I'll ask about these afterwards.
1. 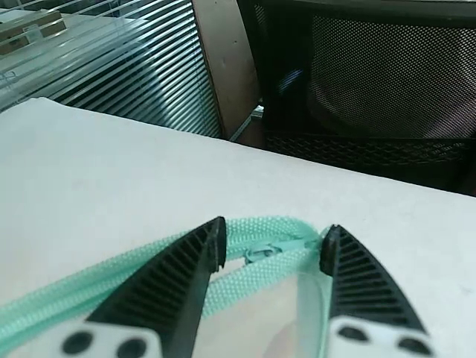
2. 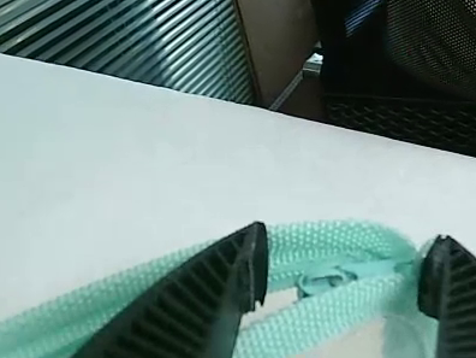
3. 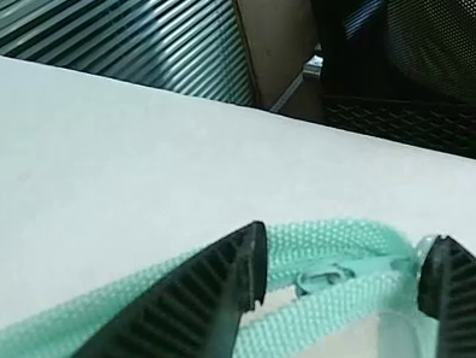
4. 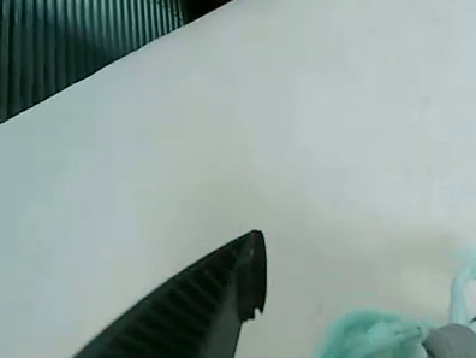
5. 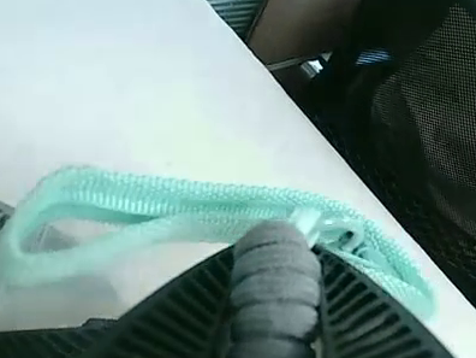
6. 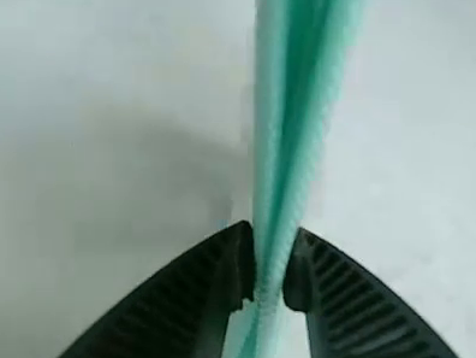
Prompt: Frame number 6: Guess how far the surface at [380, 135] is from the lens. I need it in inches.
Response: ~11.8 in

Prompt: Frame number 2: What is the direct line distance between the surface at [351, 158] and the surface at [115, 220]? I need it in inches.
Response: ~6.0 in

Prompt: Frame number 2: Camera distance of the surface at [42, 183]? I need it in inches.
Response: ~14.6 in

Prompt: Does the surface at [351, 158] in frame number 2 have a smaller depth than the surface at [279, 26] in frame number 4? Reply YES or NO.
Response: YES

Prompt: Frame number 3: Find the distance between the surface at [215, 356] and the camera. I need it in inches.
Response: ~4.2 in

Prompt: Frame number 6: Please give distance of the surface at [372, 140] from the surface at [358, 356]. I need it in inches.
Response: ~8.6 in

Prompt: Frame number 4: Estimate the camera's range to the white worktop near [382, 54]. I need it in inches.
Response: ~14.0 in

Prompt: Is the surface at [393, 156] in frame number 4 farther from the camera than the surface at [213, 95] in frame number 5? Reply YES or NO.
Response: NO

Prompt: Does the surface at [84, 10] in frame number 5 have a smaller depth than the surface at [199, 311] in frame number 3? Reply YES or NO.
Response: NO

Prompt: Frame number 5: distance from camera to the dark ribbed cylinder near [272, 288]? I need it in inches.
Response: ~4.4 in

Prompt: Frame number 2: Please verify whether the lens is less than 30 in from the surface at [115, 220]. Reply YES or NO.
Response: YES

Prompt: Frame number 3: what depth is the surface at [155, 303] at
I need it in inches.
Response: ~4.2 in

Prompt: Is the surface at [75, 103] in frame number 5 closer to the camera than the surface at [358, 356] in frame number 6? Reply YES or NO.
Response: NO

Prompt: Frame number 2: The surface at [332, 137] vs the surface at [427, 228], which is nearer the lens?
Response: the surface at [427, 228]

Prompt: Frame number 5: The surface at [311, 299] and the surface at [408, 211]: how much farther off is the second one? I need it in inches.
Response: ~25.3 in

